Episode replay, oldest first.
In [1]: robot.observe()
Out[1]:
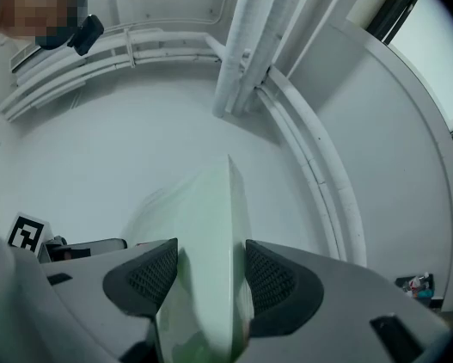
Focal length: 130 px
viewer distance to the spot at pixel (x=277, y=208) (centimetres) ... 97.2
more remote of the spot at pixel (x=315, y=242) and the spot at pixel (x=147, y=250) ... spot at pixel (x=315, y=242)
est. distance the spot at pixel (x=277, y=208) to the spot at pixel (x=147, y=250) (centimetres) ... 102.0
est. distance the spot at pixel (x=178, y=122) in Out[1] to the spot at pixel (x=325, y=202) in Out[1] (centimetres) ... 121.1
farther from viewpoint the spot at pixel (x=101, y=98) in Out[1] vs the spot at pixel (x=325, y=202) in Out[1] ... spot at pixel (x=101, y=98) in Out[1]
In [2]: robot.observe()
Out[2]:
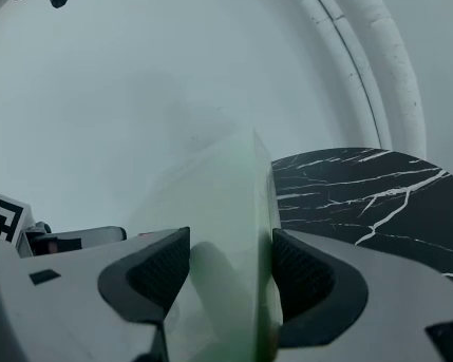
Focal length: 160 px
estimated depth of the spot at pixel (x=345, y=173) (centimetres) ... 28.7
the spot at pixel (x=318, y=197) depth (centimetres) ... 28.5
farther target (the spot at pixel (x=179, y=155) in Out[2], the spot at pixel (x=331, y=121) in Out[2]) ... spot at pixel (x=331, y=121) in Out[2]
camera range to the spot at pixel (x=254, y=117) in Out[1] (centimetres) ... 124.5
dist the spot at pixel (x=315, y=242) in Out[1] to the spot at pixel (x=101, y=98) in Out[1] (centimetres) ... 251.1
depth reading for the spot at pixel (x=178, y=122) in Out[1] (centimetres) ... 98.1
